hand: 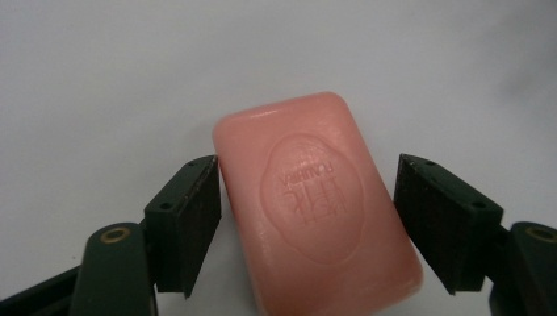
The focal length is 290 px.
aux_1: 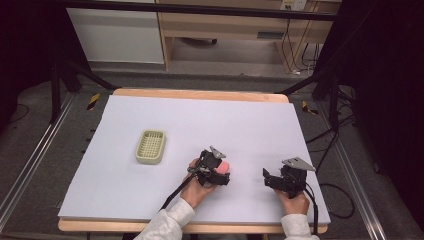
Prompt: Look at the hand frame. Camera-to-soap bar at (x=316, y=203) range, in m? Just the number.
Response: 0.092

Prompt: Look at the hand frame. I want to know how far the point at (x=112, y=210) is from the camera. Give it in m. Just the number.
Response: 0.115

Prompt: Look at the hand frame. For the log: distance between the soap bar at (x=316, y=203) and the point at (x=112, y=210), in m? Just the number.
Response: 0.083

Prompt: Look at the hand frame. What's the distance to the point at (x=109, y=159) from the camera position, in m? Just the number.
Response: 0.122

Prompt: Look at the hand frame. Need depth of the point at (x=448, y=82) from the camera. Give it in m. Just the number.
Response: 0.146

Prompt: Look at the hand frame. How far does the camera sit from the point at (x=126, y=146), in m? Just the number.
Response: 0.125

